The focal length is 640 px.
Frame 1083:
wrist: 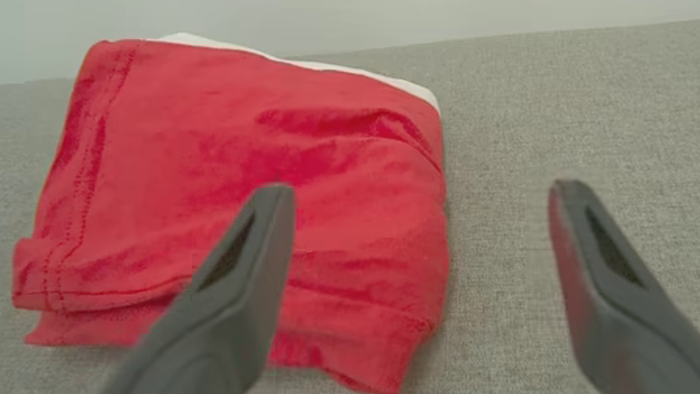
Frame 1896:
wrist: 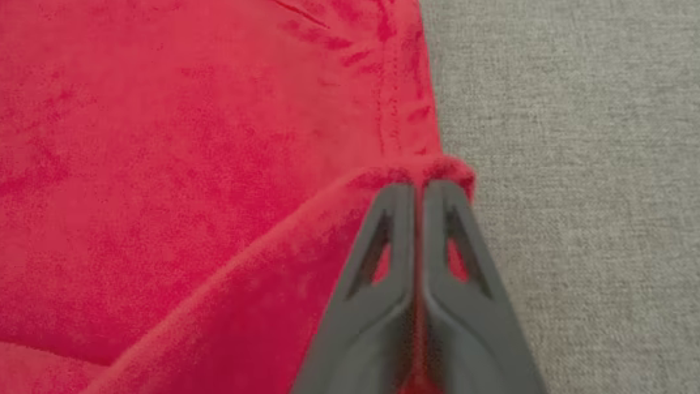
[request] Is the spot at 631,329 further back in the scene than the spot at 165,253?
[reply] No.
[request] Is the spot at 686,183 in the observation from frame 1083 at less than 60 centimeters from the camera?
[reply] Yes.
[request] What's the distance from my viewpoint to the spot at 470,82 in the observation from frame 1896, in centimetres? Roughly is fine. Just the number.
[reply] 20
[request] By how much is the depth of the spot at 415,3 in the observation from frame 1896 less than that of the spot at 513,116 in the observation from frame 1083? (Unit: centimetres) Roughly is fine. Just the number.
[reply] 12
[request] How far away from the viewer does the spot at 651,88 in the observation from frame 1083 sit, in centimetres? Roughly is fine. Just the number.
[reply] 33
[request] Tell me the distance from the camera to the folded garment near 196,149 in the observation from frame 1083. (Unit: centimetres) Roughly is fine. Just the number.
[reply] 26
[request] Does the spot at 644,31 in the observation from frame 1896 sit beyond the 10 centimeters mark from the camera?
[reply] Yes.
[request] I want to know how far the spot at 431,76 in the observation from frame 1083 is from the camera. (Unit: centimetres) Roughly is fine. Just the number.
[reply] 39
